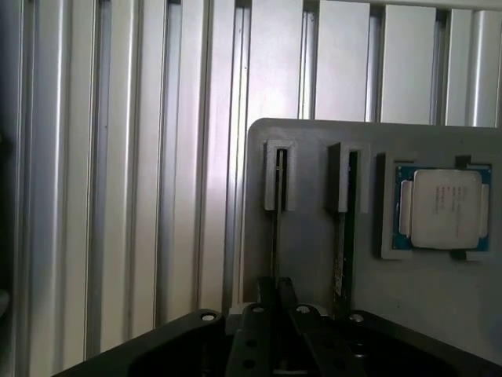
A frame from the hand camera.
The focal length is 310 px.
I'm about to grab the square silver processor chip. How wide is it? No need to be exact. Answer: 4 centimeters.
